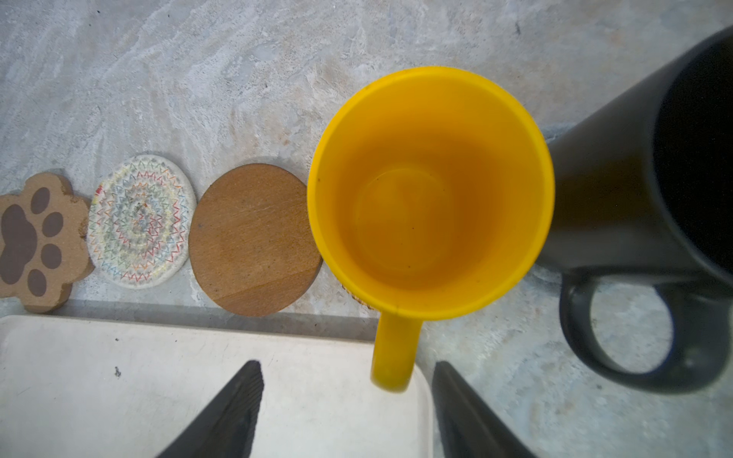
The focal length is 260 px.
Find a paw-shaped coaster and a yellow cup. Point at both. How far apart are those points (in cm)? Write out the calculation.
Paw-shaped coaster: pixel (44, 255), depth: about 23.0 cm
Yellow cup: pixel (431, 180), depth: about 17.0 cm
Gap in the image plane: about 33.1 cm
Depth gap = 23.0 - 17.0 = 6.0 cm
Total distance = sqrt(gap in the image plane^2 + depth gap^2) = sqrt(33.1^2 + 6.0^2) = 33.6 cm
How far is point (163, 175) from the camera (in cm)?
21.6
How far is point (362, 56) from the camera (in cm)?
20.4
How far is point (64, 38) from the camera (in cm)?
25.4
